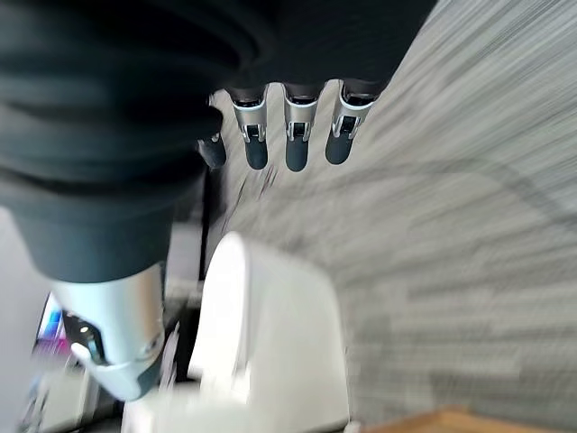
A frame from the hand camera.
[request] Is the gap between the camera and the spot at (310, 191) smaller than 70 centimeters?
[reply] no
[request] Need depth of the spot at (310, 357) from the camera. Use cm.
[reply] 81
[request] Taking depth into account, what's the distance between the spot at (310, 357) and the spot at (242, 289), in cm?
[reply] 28
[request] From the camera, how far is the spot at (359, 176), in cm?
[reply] 100
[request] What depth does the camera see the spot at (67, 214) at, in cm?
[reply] 4
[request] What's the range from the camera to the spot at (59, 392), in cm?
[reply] 119
